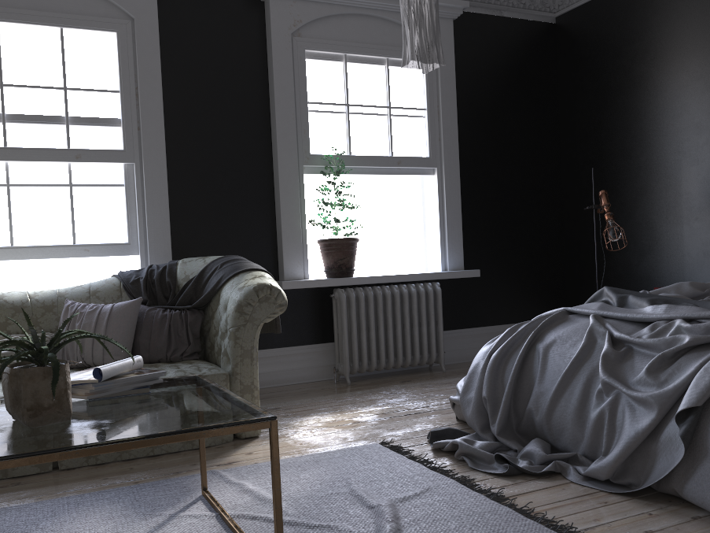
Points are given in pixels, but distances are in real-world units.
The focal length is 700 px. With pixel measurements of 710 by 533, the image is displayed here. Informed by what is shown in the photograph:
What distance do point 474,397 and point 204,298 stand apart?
1.90m

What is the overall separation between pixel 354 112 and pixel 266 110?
81 cm

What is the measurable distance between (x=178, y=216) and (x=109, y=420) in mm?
3624

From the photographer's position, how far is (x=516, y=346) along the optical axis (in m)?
3.96

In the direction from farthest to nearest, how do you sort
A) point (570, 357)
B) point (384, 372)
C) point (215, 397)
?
point (384, 372) → point (570, 357) → point (215, 397)

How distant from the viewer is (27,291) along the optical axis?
15.6 ft

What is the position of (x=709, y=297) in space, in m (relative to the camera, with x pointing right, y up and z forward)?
(2.14, -0.19, 4.18)

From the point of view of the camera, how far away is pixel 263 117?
19.8 ft

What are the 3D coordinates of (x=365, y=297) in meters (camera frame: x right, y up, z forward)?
(0.09, -0.28, 6.12)

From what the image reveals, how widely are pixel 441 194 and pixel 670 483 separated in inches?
167

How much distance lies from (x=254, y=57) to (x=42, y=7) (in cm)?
166

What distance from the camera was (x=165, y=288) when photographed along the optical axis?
16.1 feet

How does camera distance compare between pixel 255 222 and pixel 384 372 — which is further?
pixel 384 372

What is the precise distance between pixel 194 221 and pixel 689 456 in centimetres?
419

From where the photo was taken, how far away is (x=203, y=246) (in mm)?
5811

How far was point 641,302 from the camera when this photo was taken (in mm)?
3831

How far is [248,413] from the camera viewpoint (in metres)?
2.28

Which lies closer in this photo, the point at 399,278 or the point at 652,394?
the point at 652,394

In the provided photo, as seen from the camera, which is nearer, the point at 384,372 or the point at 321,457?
the point at 321,457

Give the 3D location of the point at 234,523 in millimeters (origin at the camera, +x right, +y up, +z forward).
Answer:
(-480, -1022, 2757)

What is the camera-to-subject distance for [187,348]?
4585mm

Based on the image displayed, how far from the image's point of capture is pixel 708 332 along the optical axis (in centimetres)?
304

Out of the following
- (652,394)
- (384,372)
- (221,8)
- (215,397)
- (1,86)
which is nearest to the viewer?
(215,397)
